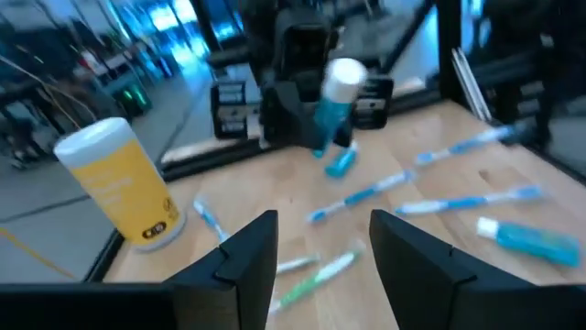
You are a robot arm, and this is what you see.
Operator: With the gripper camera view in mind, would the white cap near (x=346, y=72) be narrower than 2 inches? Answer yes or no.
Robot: yes
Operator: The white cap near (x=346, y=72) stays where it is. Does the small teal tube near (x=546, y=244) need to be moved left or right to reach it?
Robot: left
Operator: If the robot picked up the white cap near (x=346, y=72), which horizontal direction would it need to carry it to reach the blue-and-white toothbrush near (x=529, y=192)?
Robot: right
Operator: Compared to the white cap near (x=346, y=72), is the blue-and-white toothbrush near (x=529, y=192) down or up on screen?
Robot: down
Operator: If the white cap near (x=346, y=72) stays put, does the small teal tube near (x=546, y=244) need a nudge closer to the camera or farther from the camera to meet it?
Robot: closer
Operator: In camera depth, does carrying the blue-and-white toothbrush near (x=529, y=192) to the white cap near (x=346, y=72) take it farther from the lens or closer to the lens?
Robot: closer
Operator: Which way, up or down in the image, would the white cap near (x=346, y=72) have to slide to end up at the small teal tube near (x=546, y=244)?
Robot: down
